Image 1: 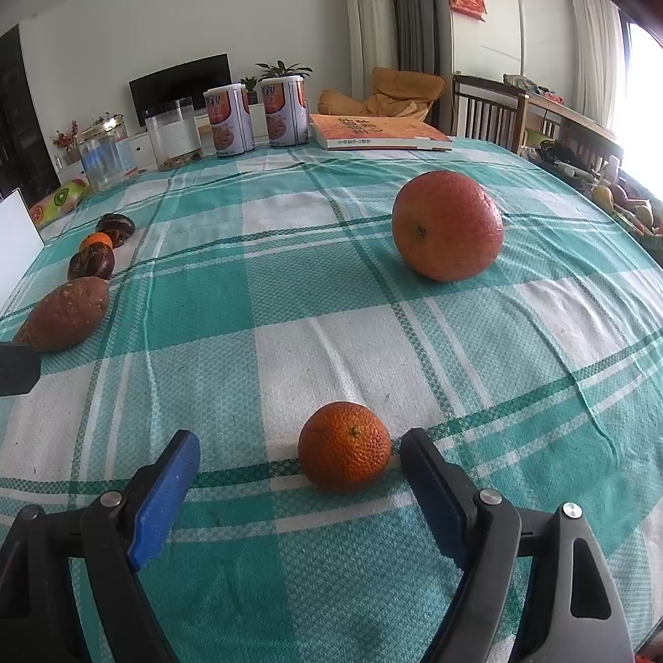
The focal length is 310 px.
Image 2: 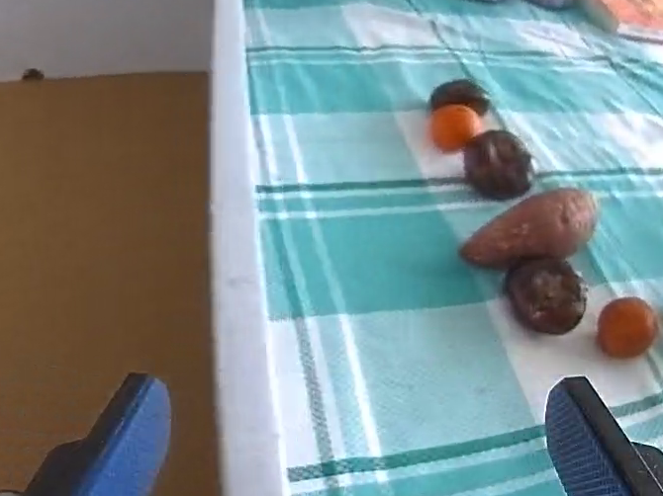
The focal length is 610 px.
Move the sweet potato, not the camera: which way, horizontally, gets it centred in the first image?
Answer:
Right.
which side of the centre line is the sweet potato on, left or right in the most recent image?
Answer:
Right.
